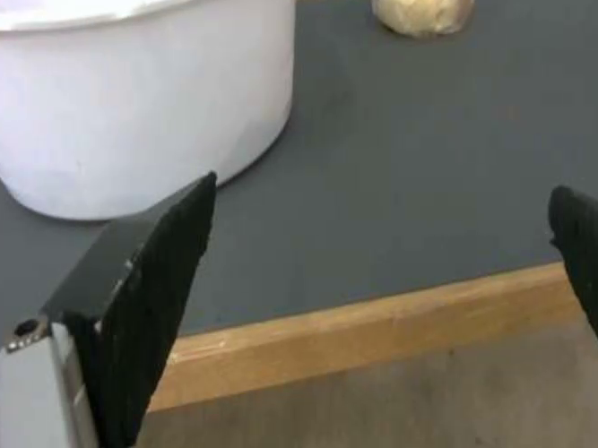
The spot at pixel (586, 223) sits 100 mm from the camera.
The camera sees the spot at pixel (543, 374) at a depth of 1043 mm.
The direct distance between the spot at pixel (586, 223) and the spot at pixel (247, 79) works out to 172 mm.
The spot at pixel (220, 44) has a depth from the camera of 208 mm.
In this image, the depth of the spot at pixel (497, 169) is roughly 248 mm.
Of the spot at pixel (472, 397) and the spot at pixel (247, 79), the camera is farther from the spot at pixel (472, 397).
Measured from the camera, the spot at pixel (455, 118) is 289 mm away.
Measured in 3D, the distance from the spot at pixel (455, 118) to the spot at pixel (497, 169) is 52 mm.
